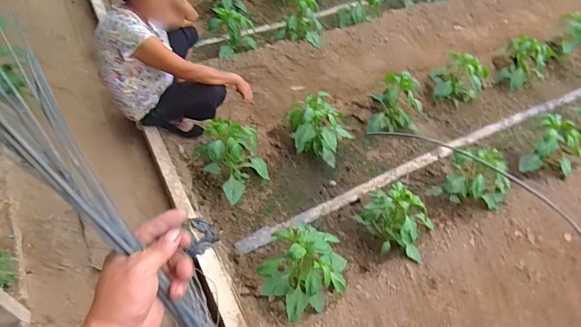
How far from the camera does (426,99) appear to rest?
2211 millimetres

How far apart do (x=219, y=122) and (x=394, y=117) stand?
3.026 feet

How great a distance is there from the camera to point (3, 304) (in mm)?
1250

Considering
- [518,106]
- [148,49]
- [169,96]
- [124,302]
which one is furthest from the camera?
[518,106]

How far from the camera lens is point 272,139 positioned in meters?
1.95

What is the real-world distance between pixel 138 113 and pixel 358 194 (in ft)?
3.59

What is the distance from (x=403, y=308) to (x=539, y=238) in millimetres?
704

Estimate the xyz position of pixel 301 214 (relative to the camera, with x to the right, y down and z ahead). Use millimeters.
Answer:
(48, 232, 1778)

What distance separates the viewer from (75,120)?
2373mm

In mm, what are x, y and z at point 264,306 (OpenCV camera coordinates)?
(-97, 530, 1444)

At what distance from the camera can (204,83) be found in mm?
1782

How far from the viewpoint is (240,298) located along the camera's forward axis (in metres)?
1.42

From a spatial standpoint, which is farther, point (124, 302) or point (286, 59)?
point (286, 59)

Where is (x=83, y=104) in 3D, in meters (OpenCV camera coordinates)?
(-1.253, -0.356, 2.362)

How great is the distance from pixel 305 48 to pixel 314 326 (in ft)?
5.59

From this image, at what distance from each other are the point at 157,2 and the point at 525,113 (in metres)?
1.99

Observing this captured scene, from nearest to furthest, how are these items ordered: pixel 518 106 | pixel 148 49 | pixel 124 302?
pixel 124 302 → pixel 148 49 → pixel 518 106

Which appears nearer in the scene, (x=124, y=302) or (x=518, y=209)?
(x=124, y=302)

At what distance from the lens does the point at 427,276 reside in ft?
5.05

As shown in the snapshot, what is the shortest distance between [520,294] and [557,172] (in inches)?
25.27

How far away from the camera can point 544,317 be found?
1.49 meters

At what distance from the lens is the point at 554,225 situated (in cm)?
169.2

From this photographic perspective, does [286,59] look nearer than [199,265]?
No
